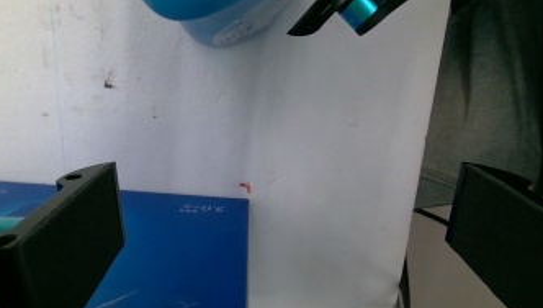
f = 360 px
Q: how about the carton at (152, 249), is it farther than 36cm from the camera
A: No.
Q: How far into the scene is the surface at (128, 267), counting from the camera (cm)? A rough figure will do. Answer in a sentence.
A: The surface at (128, 267) sits 18cm from the camera.
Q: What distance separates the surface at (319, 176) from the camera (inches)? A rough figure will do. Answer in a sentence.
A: The range from the camera to the surface at (319, 176) is 12in.
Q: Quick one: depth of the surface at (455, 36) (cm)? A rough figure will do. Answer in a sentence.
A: Seen from the camera, the surface at (455, 36) lies at a depth of 42cm.
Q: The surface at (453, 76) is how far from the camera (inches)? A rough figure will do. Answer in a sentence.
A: In this image, the depth of the surface at (453, 76) is roughly 16in.
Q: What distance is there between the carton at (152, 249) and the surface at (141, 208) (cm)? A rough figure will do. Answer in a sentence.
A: The distance separating the carton at (152, 249) and the surface at (141, 208) is roughly 6cm.
